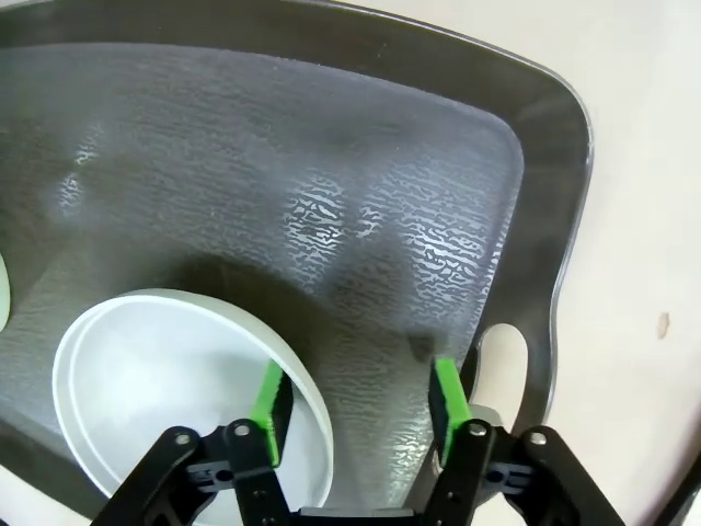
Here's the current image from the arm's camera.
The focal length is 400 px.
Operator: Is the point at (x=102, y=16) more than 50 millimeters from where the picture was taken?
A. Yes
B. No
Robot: A. Yes
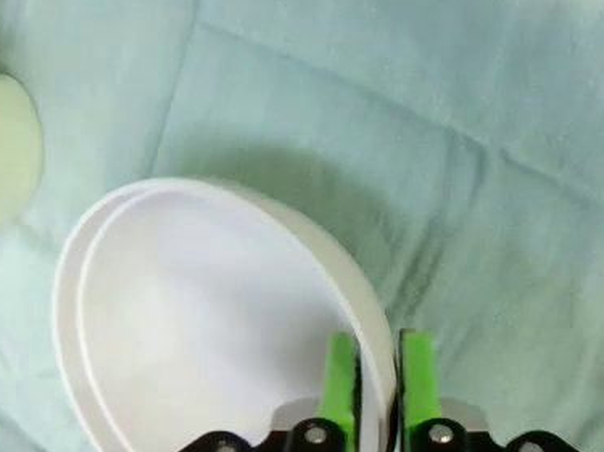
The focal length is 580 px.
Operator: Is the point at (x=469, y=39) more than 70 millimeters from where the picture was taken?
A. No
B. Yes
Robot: B. Yes
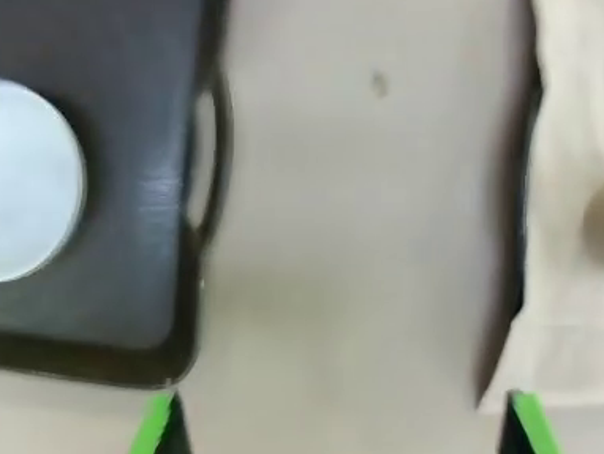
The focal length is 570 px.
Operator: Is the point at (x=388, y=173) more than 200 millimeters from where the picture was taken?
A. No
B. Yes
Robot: B. Yes
